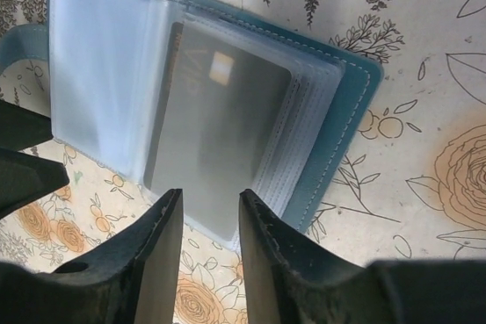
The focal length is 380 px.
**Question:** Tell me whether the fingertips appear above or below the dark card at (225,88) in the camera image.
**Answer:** below

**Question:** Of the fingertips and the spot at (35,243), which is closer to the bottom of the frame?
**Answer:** the spot at (35,243)

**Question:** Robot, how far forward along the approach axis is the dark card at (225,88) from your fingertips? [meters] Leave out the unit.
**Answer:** 0.031

